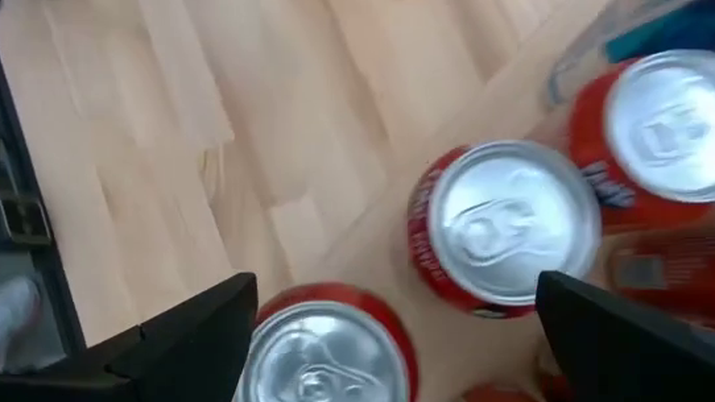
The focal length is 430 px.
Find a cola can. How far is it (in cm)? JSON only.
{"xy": [672, 131], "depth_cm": 14.4}
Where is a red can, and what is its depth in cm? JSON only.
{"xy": [706, 270], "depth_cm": 18.3}
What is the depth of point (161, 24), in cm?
43.9
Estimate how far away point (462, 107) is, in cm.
42.6
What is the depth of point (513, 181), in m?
0.14
